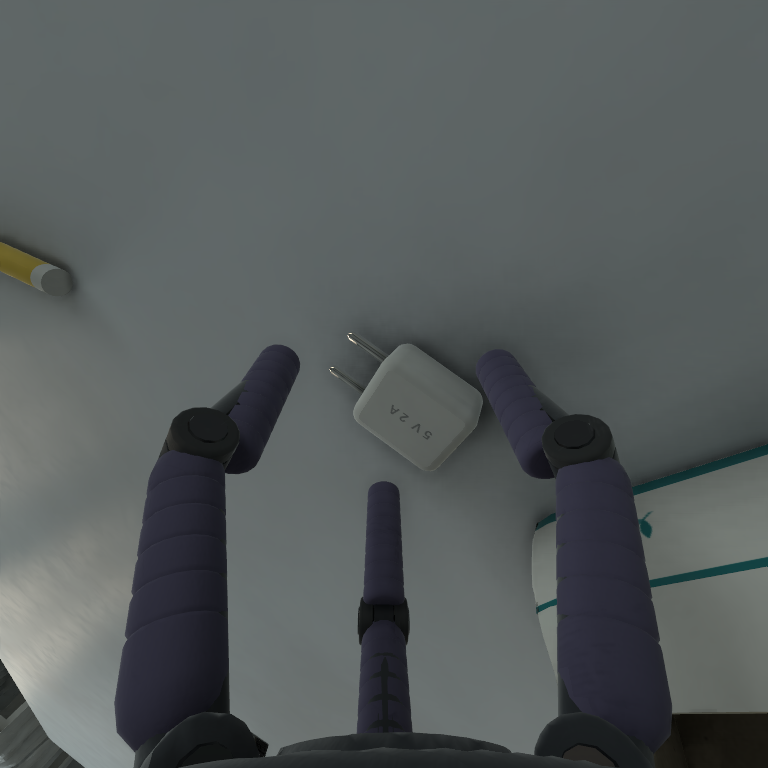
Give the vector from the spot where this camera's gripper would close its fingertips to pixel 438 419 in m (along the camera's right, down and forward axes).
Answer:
(0.019, -0.002, 0.005)

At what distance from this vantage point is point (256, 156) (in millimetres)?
144

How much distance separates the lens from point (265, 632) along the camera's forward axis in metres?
0.308

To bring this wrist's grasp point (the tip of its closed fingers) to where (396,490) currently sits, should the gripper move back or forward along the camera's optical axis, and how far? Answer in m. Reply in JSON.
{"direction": "forward", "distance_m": 0.024}

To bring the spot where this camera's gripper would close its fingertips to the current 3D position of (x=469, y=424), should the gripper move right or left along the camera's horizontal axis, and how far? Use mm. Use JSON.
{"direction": "right", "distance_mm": 30}

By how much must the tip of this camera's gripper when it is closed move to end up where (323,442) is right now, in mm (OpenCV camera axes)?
(-34, 16, 65)

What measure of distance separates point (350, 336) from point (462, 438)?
60mm

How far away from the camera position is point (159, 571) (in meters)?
0.055

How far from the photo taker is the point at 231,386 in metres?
0.202

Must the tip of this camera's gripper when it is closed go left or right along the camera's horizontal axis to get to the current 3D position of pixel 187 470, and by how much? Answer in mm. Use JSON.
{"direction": "left", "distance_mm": 38}

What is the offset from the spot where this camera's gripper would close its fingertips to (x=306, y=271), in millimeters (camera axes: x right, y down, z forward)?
(-35, -64, 27)

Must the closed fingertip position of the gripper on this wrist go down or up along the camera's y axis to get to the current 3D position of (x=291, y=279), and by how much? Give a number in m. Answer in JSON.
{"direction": "up", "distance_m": 0.062}

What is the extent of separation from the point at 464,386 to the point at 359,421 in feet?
0.148

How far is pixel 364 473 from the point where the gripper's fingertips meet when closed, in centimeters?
7.2

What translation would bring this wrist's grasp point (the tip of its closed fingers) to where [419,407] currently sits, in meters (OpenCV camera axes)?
(0.012, -0.006, 0.006)

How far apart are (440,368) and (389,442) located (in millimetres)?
37

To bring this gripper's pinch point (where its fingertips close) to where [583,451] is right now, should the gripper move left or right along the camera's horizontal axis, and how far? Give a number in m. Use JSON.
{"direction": "right", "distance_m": 0.040}

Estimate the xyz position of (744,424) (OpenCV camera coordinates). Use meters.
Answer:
(0.121, 0.014, 0.121)

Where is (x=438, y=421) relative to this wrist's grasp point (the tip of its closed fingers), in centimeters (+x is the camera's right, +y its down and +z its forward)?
(2.0, -0.1, 0.6)

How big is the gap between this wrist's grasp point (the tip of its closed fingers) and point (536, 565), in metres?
0.084
